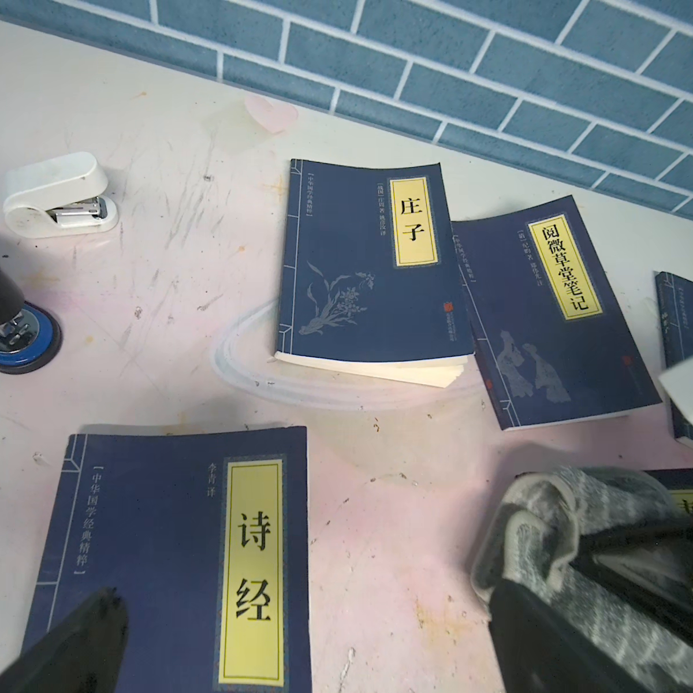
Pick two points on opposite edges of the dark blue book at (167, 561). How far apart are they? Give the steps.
Real span ≈ 12.7 cm
Opposite edges: (40, 564), (307, 559)
Apparent span = sqrt((307 - 40)^2 + (564 - 559)^2) = 267 px
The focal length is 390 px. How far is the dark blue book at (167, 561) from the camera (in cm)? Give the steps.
Distance = focal length * real span / apparent span = 390 * 12.7 / 267 = 18.6 cm
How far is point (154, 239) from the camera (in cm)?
28.0
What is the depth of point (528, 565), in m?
0.213
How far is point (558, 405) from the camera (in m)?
0.288
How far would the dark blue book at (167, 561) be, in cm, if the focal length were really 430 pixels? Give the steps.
Distance = focal length * real span / apparent span = 430 * 12.7 / 267 = 20.5 cm
